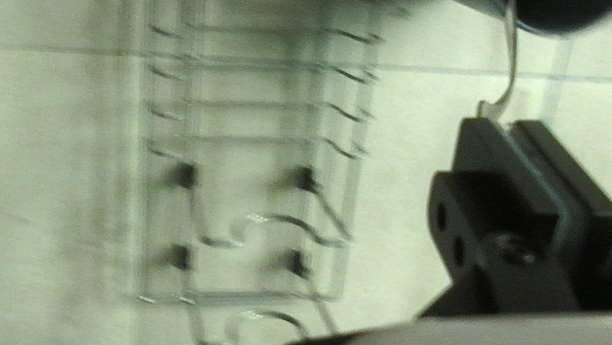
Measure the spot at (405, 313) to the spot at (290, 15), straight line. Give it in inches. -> 10.6 in.
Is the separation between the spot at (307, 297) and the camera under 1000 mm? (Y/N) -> Y.
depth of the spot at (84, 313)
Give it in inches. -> 20.4 in.
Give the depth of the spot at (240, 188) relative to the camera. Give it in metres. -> 0.516 m.
